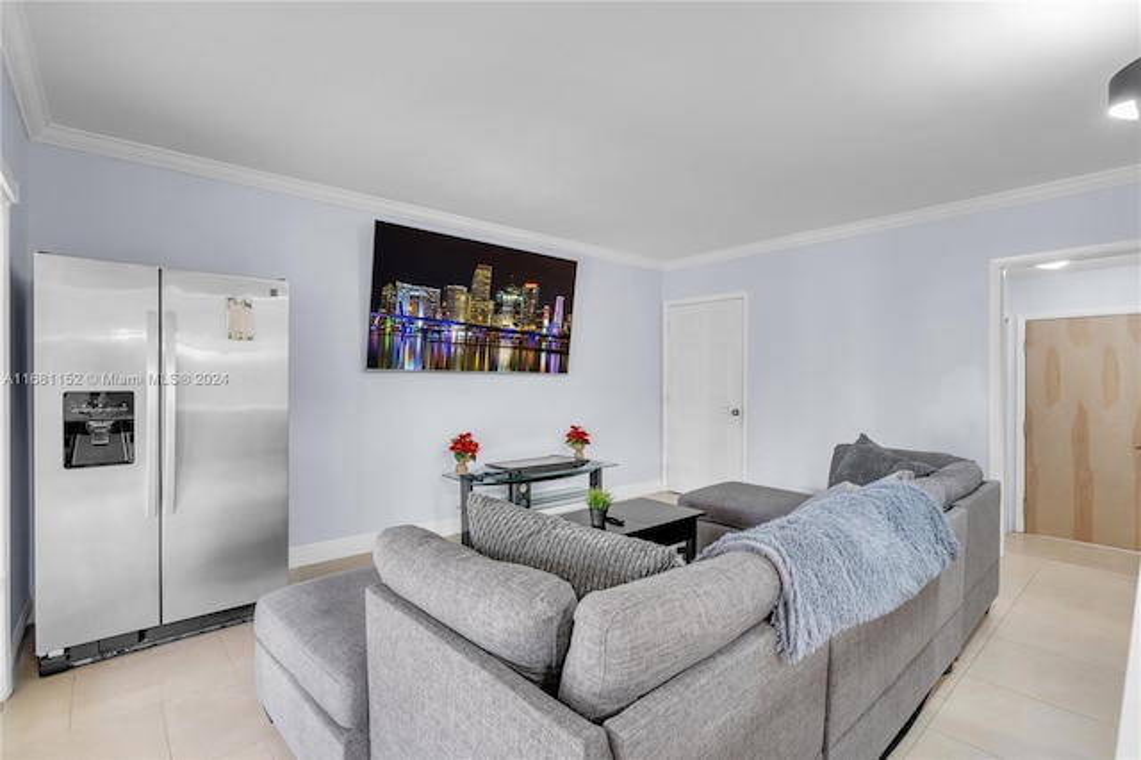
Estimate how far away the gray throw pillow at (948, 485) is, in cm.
246.2
